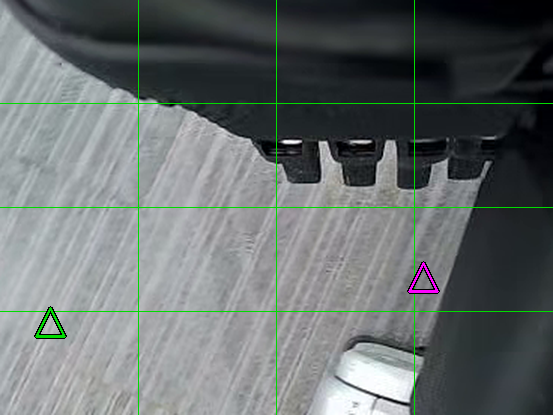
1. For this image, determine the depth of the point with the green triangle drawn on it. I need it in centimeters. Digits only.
67.2
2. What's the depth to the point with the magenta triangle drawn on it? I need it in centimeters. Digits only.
59.2
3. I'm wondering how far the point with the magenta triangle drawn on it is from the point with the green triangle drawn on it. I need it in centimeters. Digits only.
50.8
